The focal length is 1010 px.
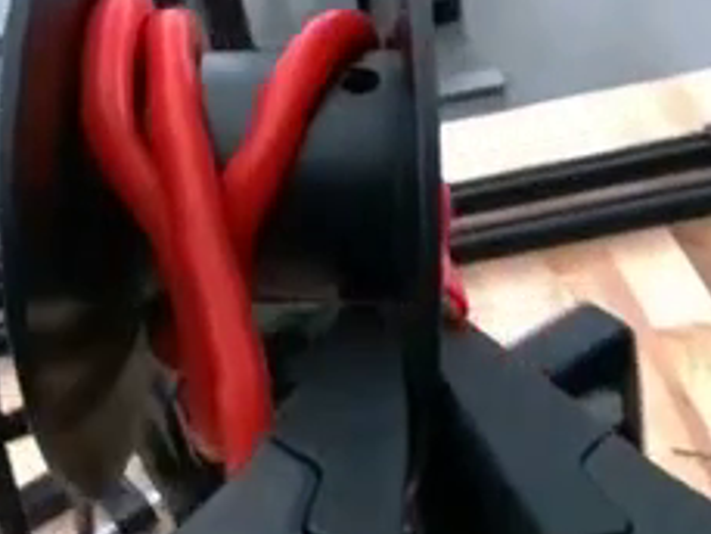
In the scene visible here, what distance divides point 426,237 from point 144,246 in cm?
4.4

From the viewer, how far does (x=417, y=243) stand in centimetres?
9.3

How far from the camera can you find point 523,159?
78.8 cm

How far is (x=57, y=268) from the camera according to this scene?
10.5 cm

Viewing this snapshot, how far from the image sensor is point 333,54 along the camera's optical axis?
11.6cm

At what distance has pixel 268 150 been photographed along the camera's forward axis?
0.111 meters

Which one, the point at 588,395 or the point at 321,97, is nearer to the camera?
the point at 321,97

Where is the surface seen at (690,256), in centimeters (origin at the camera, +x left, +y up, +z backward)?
(-22.1, 0.8, -68.1)

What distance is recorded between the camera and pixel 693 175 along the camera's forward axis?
28.49 inches

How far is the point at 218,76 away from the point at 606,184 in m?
0.650

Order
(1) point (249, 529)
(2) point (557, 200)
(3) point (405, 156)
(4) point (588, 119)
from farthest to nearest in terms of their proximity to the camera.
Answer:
(4) point (588, 119) > (2) point (557, 200) > (3) point (405, 156) > (1) point (249, 529)

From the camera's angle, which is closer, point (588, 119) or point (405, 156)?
point (405, 156)

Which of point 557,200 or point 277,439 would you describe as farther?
point 557,200

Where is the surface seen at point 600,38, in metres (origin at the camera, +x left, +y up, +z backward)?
(-0.622, 0.585, -2.568)

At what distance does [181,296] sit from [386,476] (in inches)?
1.86

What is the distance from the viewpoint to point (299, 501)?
65 mm

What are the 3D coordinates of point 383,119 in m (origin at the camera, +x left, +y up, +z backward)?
(-0.003, 0.017, -0.113)

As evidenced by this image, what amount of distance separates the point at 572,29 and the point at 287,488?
8.898 ft

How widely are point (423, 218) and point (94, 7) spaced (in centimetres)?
5.1

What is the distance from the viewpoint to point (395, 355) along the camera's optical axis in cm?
9.0

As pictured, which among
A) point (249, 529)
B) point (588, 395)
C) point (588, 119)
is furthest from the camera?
point (588, 119)

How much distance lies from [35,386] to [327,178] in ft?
0.126

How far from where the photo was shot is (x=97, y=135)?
0.111 meters
